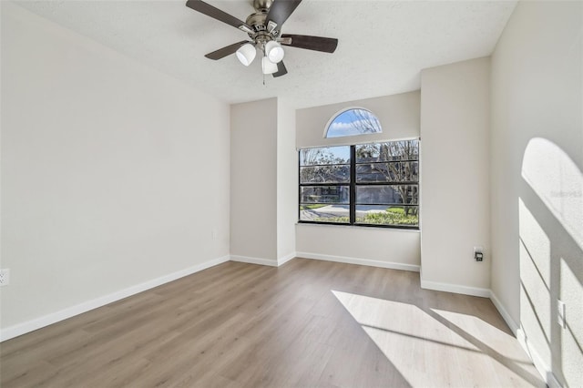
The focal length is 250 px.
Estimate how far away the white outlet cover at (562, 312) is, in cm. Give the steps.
Edge pixels: (561, 300), (562, 327)
Actual span ≈ 15.0 cm
Span in pixels = sqrt((562 - 561)^2 + (327 - 300)^2) = 27 px
Distance from the camera = focal length * actual span / span in pixels = 250 * 15.0 / 27 = 138.9 cm
